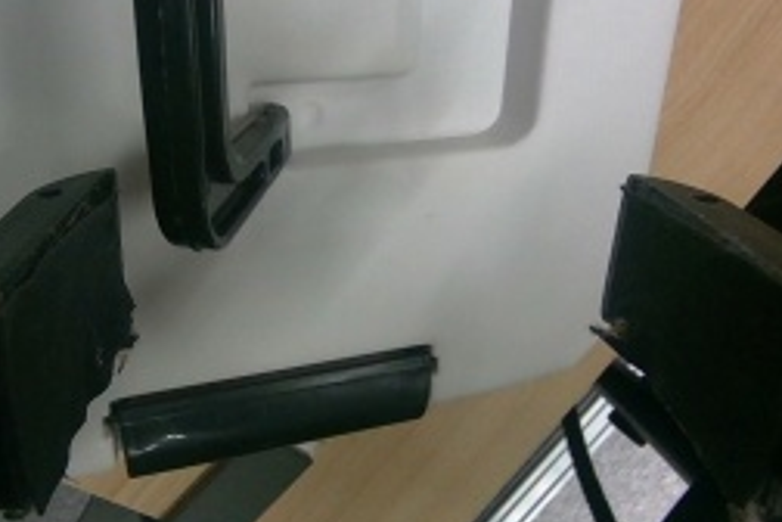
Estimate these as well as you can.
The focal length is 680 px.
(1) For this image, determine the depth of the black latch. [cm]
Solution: ~13.7 centimeters
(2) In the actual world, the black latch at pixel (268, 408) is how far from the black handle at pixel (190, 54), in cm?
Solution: ~9.1 centimeters
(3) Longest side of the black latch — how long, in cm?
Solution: ~6.6 centimeters
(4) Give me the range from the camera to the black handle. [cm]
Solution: ~6.6 centimeters
